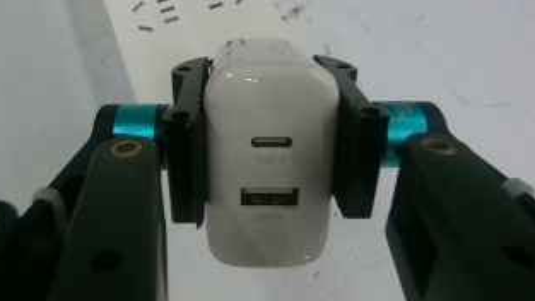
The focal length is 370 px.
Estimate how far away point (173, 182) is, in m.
0.088
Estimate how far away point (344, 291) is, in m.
0.198
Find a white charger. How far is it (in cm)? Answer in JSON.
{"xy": [270, 161], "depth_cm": 9.7}
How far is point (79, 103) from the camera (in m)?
0.213
